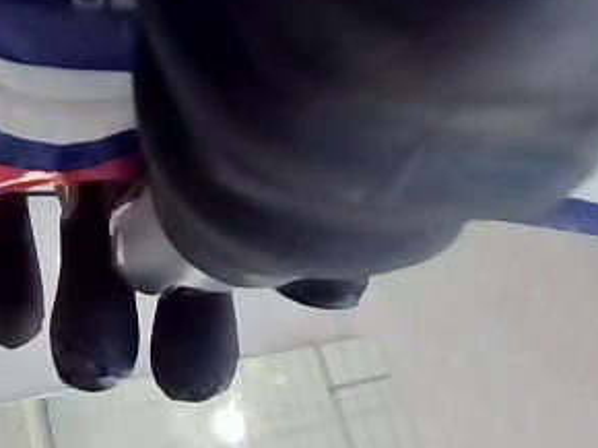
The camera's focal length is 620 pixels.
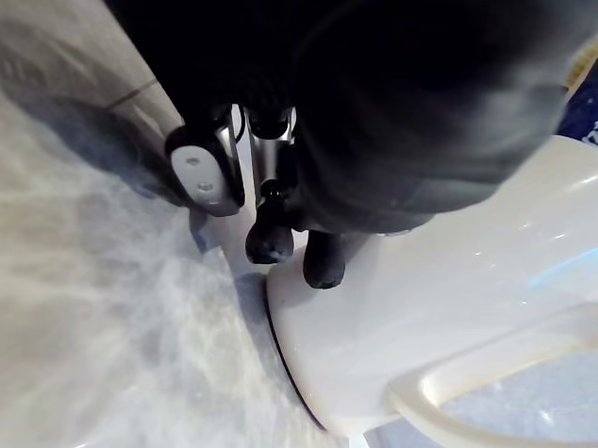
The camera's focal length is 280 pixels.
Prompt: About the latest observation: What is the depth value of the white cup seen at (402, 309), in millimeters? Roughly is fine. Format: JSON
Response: {"result_mm": 114}

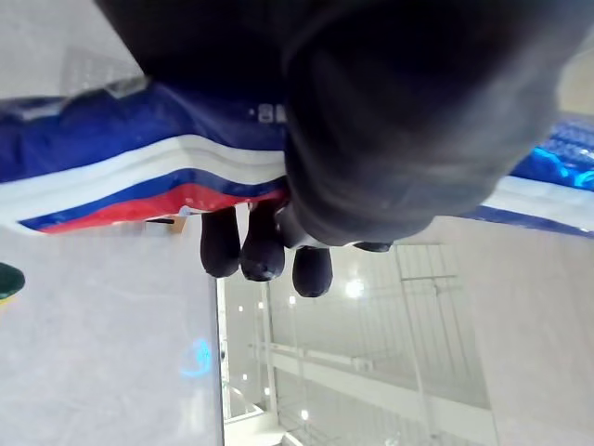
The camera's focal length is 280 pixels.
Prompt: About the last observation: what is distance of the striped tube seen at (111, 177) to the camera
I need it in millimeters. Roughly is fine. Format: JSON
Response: {"result_mm": 74}

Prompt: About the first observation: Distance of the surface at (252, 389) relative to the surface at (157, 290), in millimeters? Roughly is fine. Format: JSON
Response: {"result_mm": 567}

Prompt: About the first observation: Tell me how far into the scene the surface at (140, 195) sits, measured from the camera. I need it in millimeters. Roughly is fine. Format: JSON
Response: {"result_mm": 94}

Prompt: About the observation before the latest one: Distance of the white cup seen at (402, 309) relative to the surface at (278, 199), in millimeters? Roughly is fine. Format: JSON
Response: {"result_mm": 69}

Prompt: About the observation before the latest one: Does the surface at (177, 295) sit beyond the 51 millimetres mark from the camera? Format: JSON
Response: {"result": true}

